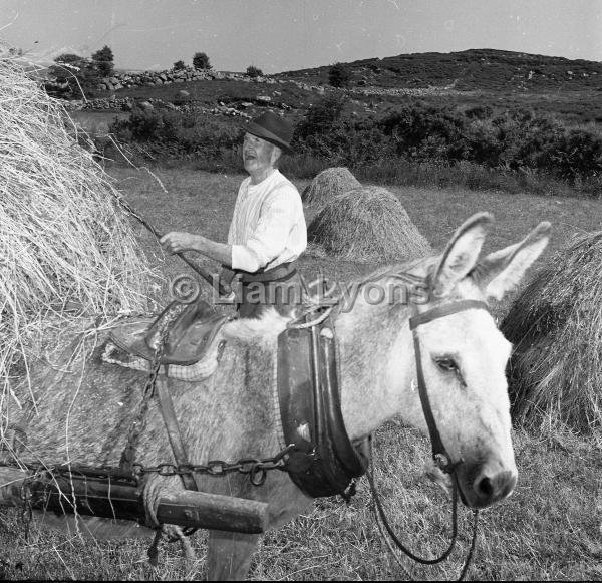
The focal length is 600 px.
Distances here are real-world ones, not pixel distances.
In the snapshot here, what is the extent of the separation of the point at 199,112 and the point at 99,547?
44.3m

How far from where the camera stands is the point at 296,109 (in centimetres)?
5303

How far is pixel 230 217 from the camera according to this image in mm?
18062

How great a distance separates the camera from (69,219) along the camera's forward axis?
3377 mm

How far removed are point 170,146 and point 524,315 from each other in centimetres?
3184

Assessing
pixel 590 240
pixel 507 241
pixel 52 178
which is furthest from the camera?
pixel 507 241

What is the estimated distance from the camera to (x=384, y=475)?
15.0 ft

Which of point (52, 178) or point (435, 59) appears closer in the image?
point (52, 178)

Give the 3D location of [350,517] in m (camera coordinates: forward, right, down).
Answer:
(4.02, 0.33, 1.52)

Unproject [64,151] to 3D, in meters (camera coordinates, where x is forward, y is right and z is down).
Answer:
(3.73, -1.47, -0.88)

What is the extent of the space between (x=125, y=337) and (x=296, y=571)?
1801mm

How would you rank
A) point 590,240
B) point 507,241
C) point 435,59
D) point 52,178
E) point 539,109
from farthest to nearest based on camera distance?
point 435,59 > point 539,109 > point 507,241 > point 590,240 > point 52,178

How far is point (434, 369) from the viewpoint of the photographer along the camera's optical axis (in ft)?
6.85

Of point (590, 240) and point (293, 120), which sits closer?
point (590, 240)

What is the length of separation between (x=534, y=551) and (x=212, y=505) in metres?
2.44

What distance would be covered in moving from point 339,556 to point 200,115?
40.1m

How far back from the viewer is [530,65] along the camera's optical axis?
247 feet

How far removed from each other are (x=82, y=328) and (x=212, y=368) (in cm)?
86

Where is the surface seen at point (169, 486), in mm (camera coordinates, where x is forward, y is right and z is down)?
(2373, -524, 772)

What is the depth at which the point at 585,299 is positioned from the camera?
17.6 ft

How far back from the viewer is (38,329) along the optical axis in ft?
9.52

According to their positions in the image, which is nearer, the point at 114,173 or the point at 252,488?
the point at 252,488

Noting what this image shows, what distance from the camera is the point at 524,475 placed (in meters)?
4.59
